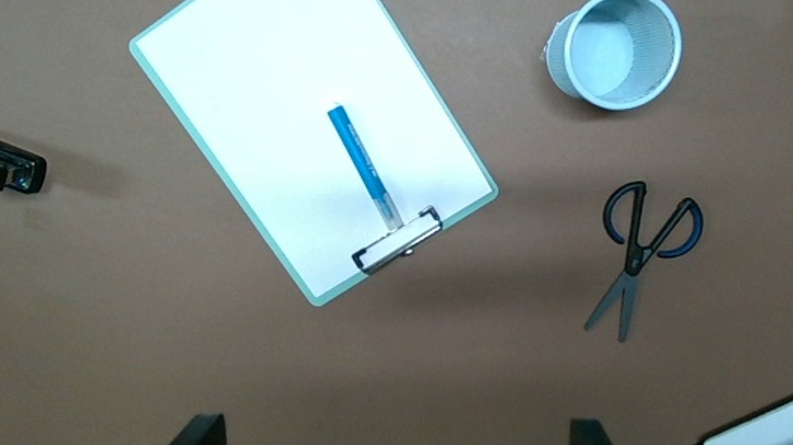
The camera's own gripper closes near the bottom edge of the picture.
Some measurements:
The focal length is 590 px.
The arm brings its fingertips to the blue marker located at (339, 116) by translating the gripper 8.0 centimeters left, 11.2 centimeters up and 39.4 centimeters forward.
